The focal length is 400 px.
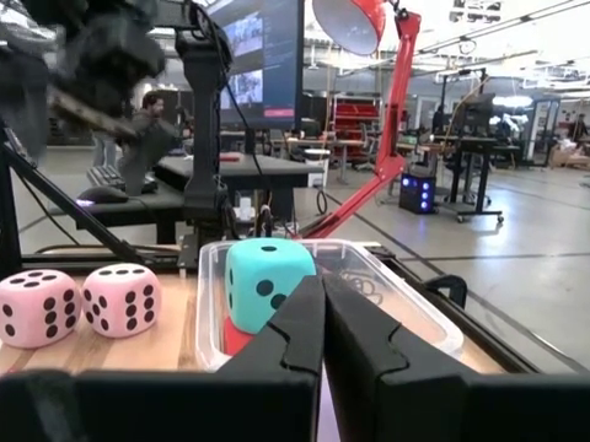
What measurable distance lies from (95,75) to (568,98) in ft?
24.19

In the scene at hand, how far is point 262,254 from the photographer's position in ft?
1.30

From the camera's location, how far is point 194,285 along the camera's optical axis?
0.71m

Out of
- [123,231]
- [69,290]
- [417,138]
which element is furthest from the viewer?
[417,138]

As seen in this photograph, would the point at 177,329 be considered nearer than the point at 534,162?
Yes

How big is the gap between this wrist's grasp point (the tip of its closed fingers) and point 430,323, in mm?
237

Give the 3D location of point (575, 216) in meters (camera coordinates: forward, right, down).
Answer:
(4.993, 3.453, -0.051)

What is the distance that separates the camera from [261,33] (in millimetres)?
1087

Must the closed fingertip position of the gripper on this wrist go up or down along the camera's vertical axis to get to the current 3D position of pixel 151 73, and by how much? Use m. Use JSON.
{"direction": "up", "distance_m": 0.157}

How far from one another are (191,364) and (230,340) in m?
0.12

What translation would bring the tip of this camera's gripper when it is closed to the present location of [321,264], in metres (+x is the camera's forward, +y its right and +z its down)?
(0.396, 0.025, 0.036)

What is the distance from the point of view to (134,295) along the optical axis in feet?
1.72

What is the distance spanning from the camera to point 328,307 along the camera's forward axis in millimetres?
87

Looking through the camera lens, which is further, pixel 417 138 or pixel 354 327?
pixel 417 138

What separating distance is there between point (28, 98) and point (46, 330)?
320 millimetres

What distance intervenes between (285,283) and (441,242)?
3.71 meters

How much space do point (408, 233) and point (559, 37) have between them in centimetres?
410.0

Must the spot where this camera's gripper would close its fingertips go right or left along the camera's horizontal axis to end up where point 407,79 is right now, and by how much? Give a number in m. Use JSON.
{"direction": "right", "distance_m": 0.177}

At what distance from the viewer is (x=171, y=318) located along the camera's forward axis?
589 mm

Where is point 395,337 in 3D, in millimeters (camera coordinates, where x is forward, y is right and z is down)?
(71, 18, 20)

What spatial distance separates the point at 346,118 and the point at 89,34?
5.63 meters

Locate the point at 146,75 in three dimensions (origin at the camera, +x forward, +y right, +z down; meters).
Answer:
(0.374, -0.140, -0.137)

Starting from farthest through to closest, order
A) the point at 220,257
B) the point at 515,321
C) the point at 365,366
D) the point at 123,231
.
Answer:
1. the point at 515,321
2. the point at 123,231
3. the point at 220,257
4. the point at 365,366

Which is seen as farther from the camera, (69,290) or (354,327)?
(69,290)

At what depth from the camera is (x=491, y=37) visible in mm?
5751

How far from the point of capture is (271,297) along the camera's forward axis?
14.96 inches

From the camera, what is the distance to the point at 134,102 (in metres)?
0.39
